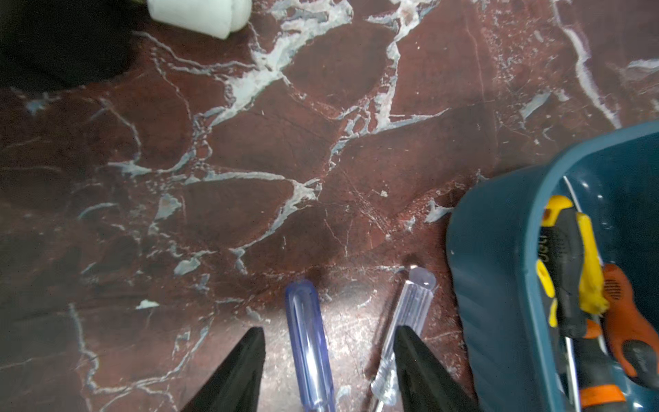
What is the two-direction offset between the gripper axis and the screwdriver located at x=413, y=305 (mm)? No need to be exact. right by 49 and down by 22
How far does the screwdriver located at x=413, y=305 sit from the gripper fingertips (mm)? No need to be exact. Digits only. 64
